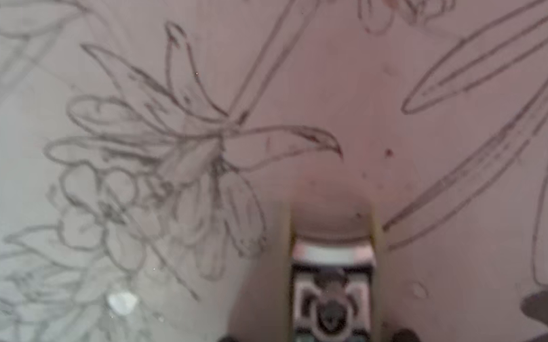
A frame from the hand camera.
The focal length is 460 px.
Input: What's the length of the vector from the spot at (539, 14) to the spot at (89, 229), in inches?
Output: The actual distance between the spot at (539, 14) and the spot at (89, 229) is close to 3.7 inches.
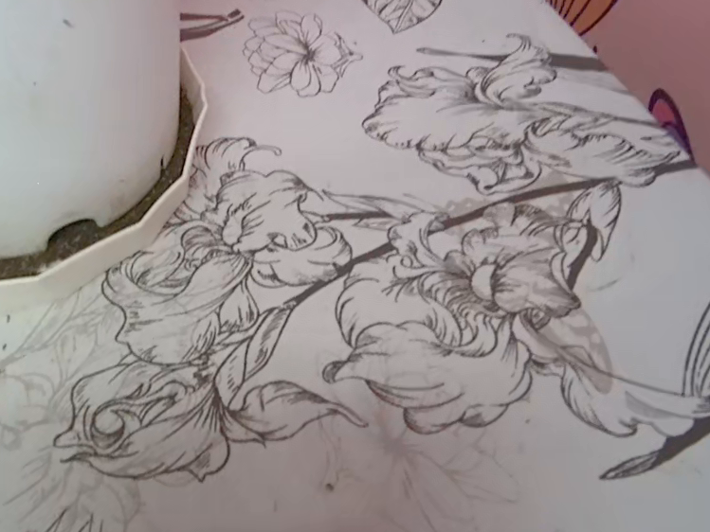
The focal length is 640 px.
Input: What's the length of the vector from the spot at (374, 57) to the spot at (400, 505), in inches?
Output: The actual distance between the spot at (374, 57) and the spot at (400, 505) is close to 8.1 inches.
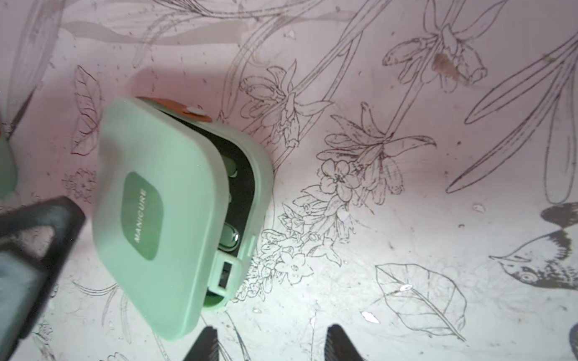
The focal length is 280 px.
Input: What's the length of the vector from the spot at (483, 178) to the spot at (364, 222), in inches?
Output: The actual distance between the spot at (483, 178) and the spot at (364, 222) is close to 2.2 inches.
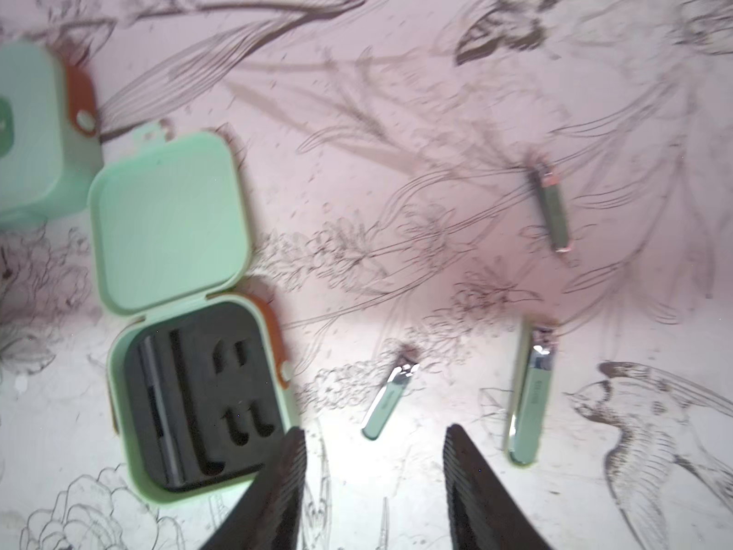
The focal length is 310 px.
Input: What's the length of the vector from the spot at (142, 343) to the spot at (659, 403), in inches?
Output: The actual distance between the spot at (142, 343) and the spot at (659, 403) is close to 12.9 inches.
